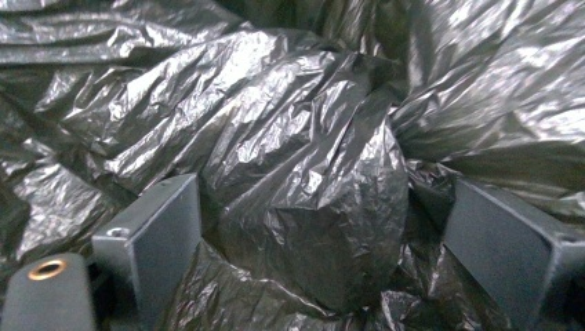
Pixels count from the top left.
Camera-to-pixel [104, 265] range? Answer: The estimated depth of pixel [104, 265] from the camera is 6.1 centimeters.
